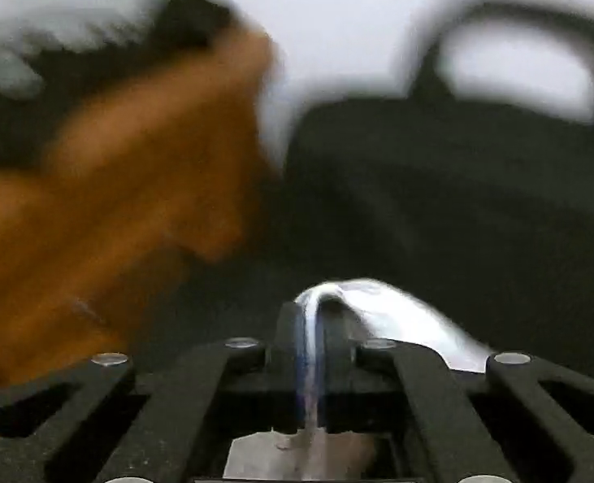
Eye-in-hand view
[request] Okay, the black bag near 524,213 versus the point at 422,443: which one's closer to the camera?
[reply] the point at 422,443
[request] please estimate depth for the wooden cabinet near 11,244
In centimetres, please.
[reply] 32.3 centimetres
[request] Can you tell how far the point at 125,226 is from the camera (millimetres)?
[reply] 410 millimetres
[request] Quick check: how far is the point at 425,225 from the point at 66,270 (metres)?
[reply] 0.229 metres
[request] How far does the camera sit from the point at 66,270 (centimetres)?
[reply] 37.4 centimetres
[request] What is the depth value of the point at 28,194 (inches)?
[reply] 12.7 inches
